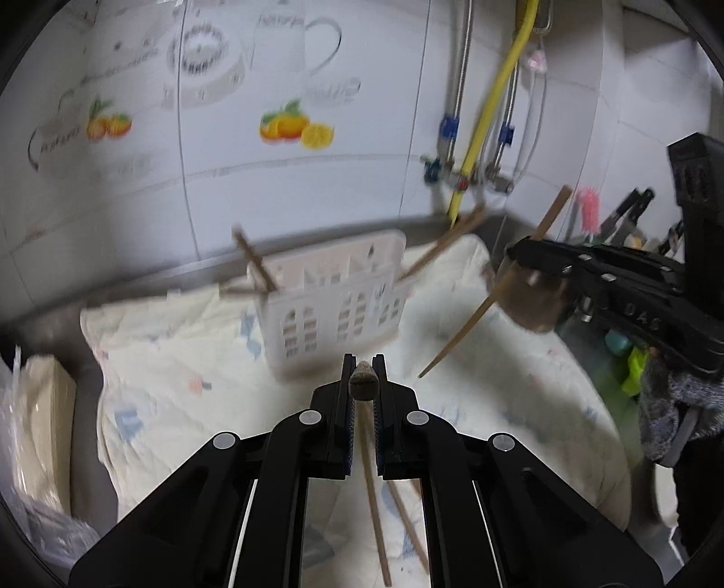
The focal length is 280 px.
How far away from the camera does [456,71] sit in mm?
301

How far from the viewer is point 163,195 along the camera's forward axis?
262 millimetres

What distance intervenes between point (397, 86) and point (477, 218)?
0.23 m

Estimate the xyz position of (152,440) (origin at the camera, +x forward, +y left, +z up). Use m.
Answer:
(0.222, 0.251, -0.175)

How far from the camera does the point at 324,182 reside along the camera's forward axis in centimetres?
36.9

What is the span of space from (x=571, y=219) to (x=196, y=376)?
0.75 metres

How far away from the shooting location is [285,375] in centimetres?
32.5

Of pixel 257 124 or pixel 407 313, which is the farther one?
pixel 407 313

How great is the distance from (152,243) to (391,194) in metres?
0.37

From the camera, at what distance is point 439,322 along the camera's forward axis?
443mm

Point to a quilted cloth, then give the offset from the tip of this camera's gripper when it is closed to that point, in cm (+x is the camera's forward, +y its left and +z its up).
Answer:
(180, 375), offset (17.0, 24.5, -7.7)

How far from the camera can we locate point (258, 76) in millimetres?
234

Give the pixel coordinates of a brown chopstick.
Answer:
[363,386]

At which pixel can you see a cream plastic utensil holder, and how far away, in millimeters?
(335, 294), 278 millimeters

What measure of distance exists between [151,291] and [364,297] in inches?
11.15

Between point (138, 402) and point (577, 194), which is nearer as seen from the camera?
point (138, 402)

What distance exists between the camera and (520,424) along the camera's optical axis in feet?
0.98

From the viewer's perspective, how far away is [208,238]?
33.0 cm

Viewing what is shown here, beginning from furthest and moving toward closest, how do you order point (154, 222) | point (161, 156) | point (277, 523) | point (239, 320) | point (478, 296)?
point (478, 296) > point (239, 320) > point (154, 222) > point (161, 156) > point (277, 523)

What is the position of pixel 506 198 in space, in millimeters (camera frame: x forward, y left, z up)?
(600, -352, 231)
